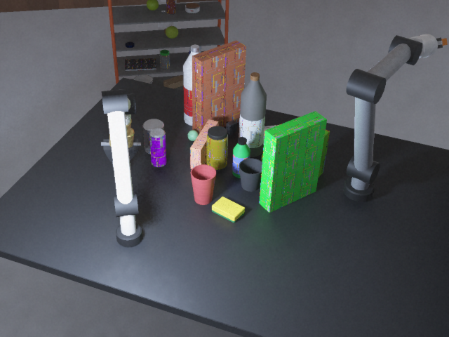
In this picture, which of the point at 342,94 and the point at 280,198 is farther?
the point at 342,94

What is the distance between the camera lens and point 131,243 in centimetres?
180.5

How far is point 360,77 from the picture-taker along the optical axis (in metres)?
1.642

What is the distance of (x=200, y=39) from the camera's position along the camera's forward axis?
372.2cm

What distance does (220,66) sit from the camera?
2.125 meters

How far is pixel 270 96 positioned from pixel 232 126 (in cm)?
166.5

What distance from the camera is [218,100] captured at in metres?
2.206

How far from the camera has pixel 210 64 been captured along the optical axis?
2.089m

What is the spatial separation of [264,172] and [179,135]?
49.5cm

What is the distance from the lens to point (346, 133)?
2.302 metres

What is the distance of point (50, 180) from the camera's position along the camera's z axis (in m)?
2.048

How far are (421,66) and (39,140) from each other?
2602mm

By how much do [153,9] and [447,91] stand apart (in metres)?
1.964

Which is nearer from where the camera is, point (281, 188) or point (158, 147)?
point (281, 188)

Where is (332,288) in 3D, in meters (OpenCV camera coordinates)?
(0.302, 0.338, 1.706)

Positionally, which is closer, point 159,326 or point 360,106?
point 360,106

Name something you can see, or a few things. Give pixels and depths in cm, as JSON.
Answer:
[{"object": "box", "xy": [217, 84], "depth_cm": 216.3}, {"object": "charger", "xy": [231, 127], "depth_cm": 225.8}]

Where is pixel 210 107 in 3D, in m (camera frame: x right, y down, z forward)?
(-0.052, -0.219, 2.199)
